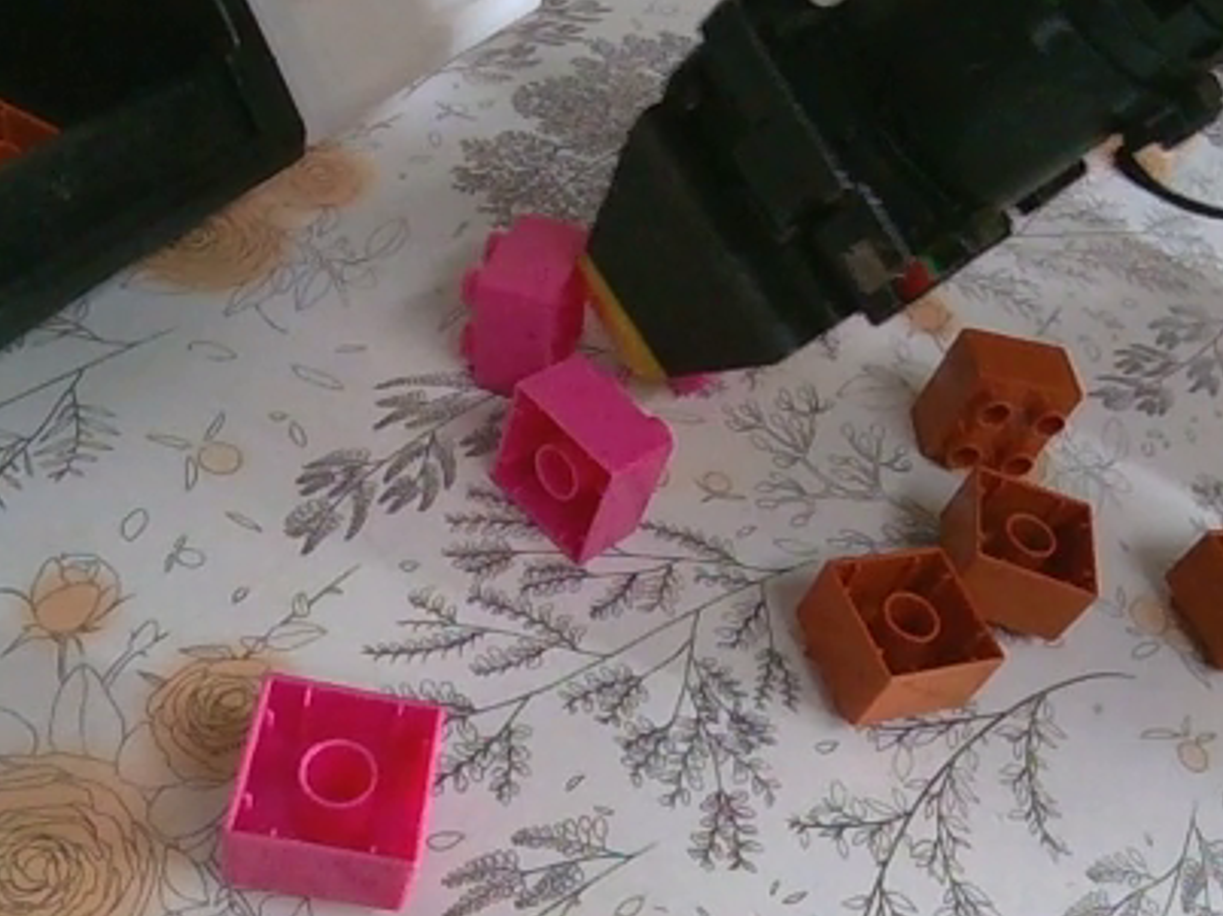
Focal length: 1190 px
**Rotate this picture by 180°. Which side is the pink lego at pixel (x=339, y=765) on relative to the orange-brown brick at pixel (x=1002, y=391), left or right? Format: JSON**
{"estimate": "right"}

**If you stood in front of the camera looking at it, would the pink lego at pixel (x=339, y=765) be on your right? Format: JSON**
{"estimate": "yes"}

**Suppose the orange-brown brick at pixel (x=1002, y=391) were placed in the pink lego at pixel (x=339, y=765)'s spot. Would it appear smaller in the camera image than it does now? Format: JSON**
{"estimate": "no"}

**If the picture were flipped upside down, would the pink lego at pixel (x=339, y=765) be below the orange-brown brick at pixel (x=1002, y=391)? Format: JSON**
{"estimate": "no"}

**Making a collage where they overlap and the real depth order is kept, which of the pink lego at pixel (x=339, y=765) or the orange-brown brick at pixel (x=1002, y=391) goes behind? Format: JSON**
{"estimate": "the orange-brown brick"}

